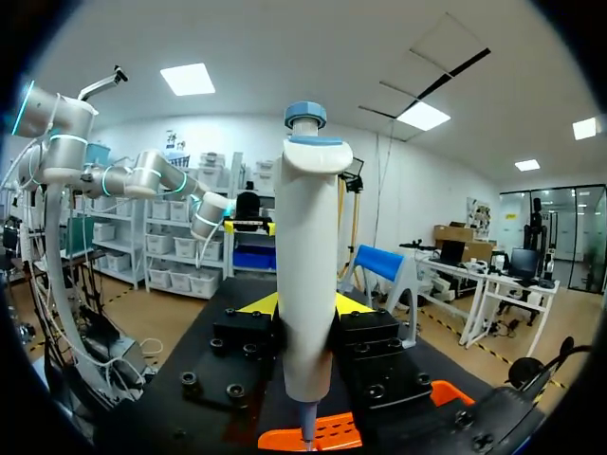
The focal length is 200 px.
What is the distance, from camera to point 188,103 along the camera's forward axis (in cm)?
213.2

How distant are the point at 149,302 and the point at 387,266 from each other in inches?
98.62

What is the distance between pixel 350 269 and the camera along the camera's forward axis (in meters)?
0.697

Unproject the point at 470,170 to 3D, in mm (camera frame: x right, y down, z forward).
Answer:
(3798, -1209, 3400)

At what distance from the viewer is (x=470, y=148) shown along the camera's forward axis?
2555 mm

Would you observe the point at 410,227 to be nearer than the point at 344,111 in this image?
No

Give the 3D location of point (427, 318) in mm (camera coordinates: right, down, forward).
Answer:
(1513, 1217, 1995)

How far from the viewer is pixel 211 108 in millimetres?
2366

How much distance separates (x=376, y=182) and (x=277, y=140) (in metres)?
1.610

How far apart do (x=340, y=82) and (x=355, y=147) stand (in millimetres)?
1195

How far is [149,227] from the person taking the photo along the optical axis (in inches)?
89.00

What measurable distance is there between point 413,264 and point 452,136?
10.640ft

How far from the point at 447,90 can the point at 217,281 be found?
352.4 centimetres

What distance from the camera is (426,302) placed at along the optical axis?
1.705m

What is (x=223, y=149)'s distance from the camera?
8.366 feet

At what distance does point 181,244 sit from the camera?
2002mm

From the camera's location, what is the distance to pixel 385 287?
2973mm

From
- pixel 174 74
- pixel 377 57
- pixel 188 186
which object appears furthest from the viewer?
pixel 174 74

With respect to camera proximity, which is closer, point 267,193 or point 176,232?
point 267,193

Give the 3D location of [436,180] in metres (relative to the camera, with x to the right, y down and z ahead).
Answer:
(2.450, -0.788, 3.184)

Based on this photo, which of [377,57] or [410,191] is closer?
[377,57]

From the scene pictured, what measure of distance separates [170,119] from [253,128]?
1.498m

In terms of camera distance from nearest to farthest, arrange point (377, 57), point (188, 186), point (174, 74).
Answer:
point (188, 186) < point (377, 57) < point (174, 74)
